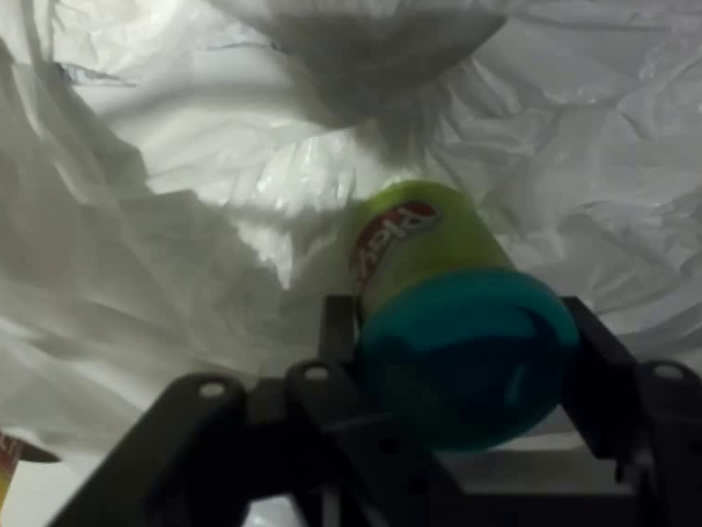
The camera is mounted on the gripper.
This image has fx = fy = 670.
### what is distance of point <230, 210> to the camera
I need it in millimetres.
180 mm

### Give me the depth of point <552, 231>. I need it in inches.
7.4 in

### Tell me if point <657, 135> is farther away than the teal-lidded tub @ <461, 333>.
yes

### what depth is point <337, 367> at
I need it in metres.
0.127 m

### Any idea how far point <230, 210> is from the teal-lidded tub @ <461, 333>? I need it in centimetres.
7.4 cm

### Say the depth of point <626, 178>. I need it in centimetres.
18.0 cm

